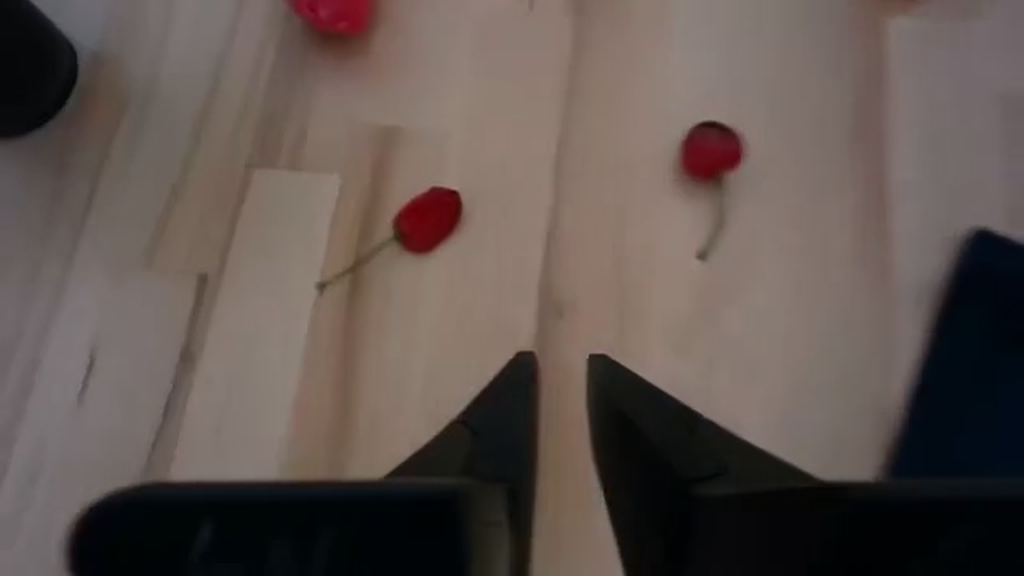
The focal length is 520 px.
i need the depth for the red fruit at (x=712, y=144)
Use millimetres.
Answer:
Approximately 203 millimetres.
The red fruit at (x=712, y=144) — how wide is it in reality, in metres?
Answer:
Approximately 0.023 metres.
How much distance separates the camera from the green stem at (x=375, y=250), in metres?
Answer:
Approximately 0.220 metres.
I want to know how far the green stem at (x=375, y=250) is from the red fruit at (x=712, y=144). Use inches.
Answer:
Approximately 5.7 inches.
